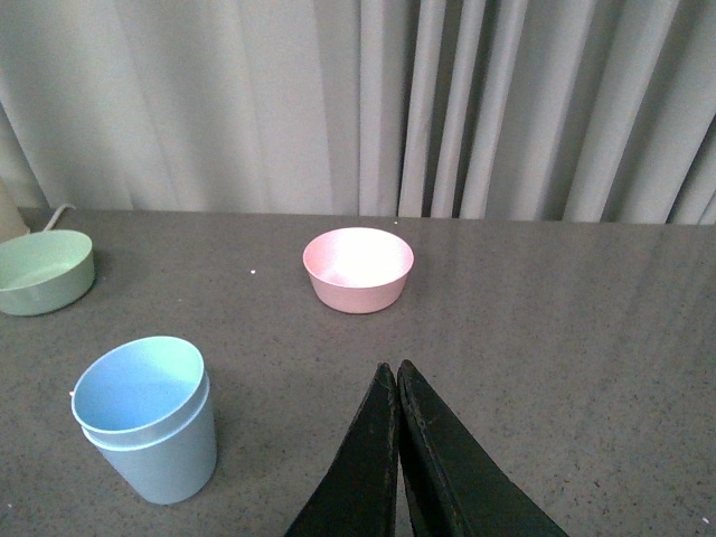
Need depth of pixel (69, 368) from the camera. Give it in millimeters. Answer in a sentence.
Answer:
Pixel (69, 368) sits about 414 millimetres away.
Looking at this photo, is pixel (291, 298) farther from the camera than pixel (367, 167)?
Answer:
No.
Guess how far pixel (665, 446) is from the lens. Give it in millimeters. Answer in a sentence.
Answer:
It's 344 millimetres away.
Give the 3D distance separating pixel (279, 140) and pixel (423, 153). Give it in millimeters. Tell me briefly.
Answer:
Approximately 200 millimetres.
For this image, determine the depth of pixel (279, 140). Give it in millimeters. Tell me briefly.
Answer:
Depth: 619 millimetres.
What's the as-the-crow-flies distance from pixel (382, 29) to pixel (665, 446) in millimeters? Tell me briefly.
Answer:
Just about 494 millimetres.
